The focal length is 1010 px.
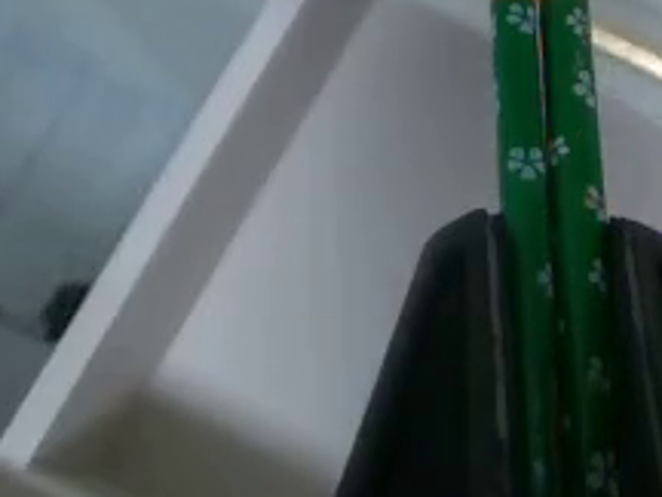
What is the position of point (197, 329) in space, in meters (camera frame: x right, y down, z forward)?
(-0.084, 0.053, 0.674)

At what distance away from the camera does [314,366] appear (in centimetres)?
66.2

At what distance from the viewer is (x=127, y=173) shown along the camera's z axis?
107.2 cm

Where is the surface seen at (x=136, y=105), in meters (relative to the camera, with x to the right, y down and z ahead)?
(-0.195, -0.146, 1.078)

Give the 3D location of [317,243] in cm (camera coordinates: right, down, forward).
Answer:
(-0.7, -0.3, 66.9)

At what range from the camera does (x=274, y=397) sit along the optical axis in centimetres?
66.4

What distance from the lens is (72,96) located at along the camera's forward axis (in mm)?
1085

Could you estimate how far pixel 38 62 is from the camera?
109.4 cm

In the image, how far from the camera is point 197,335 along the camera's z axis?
674 millimetres

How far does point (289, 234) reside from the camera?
26.41 inches

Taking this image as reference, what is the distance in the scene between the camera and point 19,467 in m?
0.544

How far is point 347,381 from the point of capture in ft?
2.160
